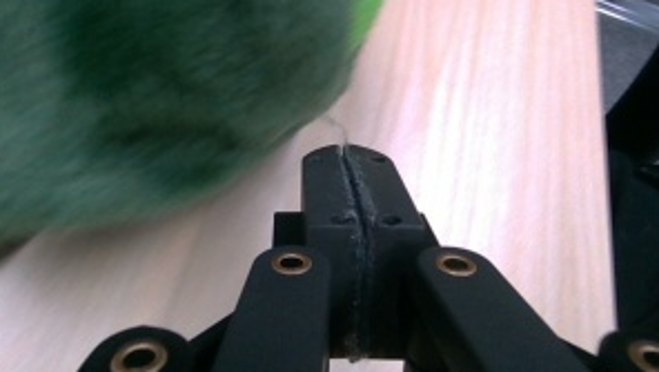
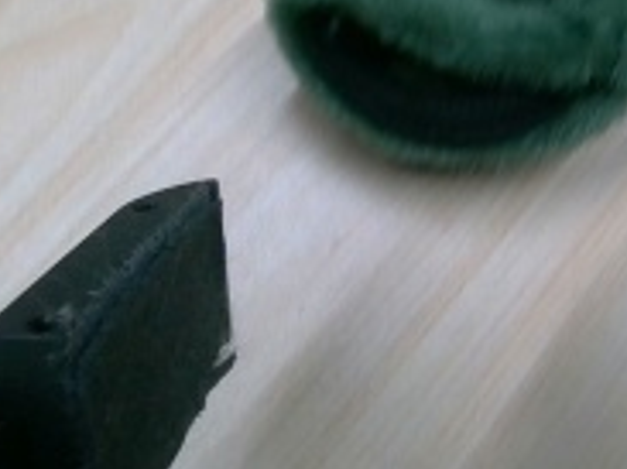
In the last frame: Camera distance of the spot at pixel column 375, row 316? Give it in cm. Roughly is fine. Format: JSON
{"value_cm": 13}
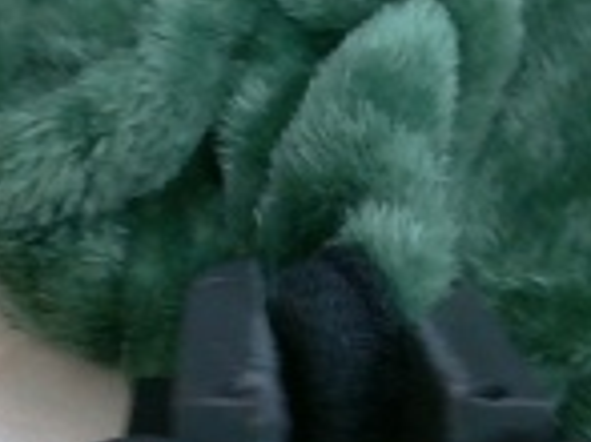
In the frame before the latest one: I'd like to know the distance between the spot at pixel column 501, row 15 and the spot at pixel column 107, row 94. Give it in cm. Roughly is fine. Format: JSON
{"value_cm": 8}
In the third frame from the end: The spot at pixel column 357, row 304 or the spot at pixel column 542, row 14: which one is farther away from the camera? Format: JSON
{"value": "spot at pixel column 542, row 14"}
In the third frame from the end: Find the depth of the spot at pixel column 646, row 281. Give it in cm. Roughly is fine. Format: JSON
{"value_cm": 28}
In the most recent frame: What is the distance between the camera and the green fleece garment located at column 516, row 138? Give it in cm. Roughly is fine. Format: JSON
{"value_cm": 13}
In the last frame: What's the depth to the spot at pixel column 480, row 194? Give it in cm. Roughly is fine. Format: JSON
{"value_cm": 11}
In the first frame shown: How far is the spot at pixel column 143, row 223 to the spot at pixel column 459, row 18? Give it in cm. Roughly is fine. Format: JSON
{"value_cm": 14}
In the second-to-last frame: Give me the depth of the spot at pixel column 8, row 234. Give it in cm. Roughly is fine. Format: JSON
{"value_cm": 14}
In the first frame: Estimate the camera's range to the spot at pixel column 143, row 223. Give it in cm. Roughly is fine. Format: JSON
{"value_cm": 13}
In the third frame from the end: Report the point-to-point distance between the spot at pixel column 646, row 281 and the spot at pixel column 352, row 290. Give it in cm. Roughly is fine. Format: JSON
{"value_cm": 27}
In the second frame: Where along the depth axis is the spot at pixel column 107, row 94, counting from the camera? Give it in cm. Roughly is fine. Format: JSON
{"value_cm": 15}
